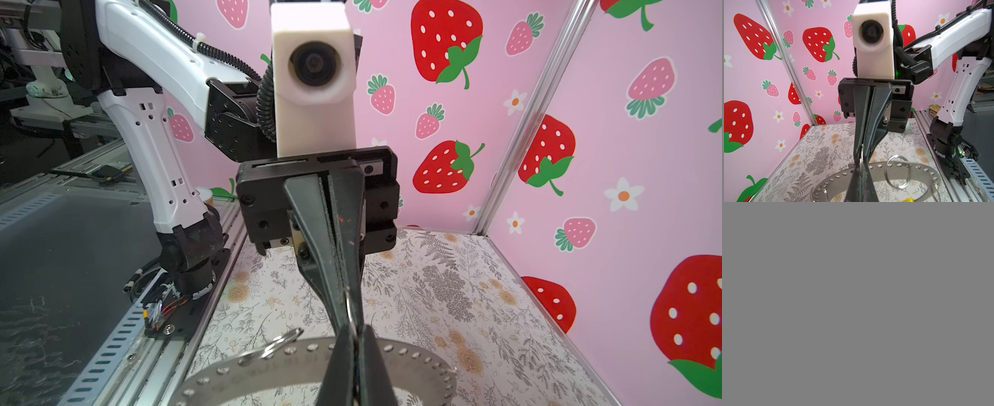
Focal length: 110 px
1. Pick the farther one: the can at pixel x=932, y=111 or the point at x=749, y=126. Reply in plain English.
Farther: the can at pixel x=932, y=111
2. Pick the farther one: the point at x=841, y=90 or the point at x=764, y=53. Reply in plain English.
Farther: the point at x=764, y=53
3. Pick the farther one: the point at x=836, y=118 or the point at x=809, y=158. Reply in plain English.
Farther: the point at x=836, y=118
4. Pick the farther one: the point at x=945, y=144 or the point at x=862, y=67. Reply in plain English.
Farther: the point at x=945, y=144
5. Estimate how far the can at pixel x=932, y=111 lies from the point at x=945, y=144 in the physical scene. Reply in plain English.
Approximately 27.2 centimetres.
